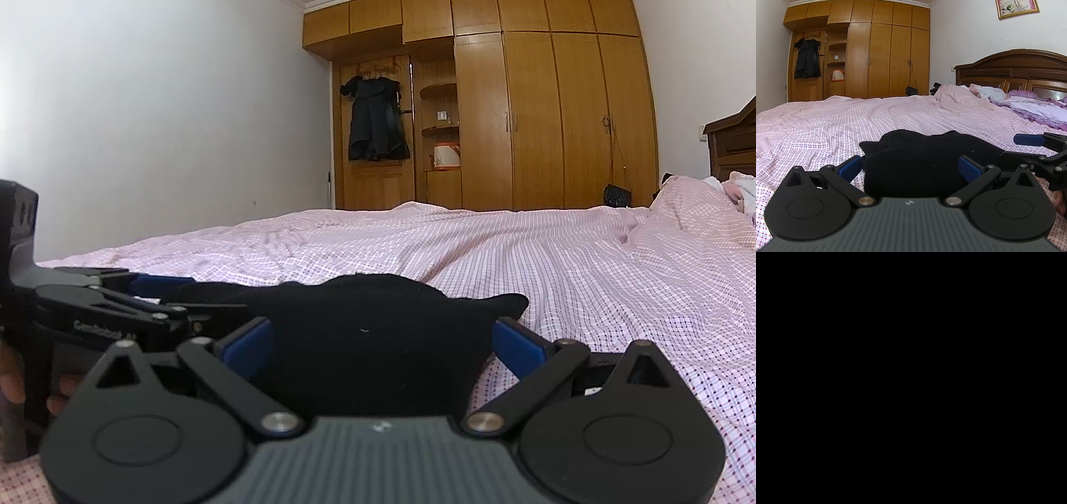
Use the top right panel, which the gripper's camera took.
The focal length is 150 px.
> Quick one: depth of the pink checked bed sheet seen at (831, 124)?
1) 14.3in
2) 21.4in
2
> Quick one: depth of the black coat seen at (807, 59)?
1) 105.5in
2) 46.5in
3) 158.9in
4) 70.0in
1
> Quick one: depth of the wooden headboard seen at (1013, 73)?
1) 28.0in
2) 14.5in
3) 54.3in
3
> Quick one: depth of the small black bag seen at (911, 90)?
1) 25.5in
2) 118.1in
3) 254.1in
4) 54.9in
2
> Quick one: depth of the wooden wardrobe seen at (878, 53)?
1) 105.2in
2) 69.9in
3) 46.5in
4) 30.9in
1
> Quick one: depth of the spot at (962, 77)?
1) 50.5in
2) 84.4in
2
